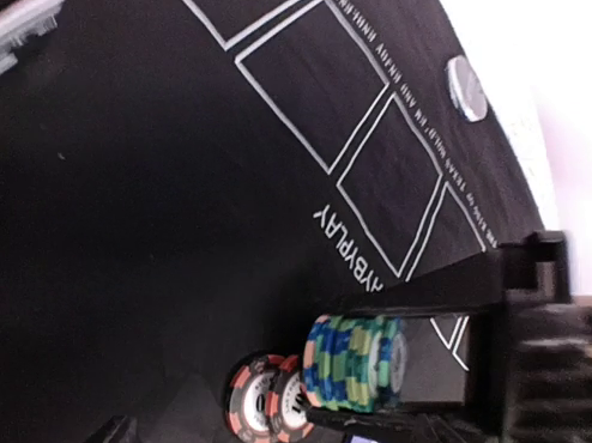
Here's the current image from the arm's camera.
closer one (the spot at <285, 246>, the spot at <161, 80>): spot at <161, 80>
the spot at <130, 104> z-depth (mm): 137
more remote of the spot at <60, 320> and the spot at <555, 194>: spot at <555, 194>
the spot at <174, 229> depth value (mm): 143
direct distance the spot at <285, 246>–the spot at <60, 320> (mm): 97
line length the spot at <174, 229> to the spot at <83, 430> (mm): 78
the spot at <83, 430> observed depth (mm): 109
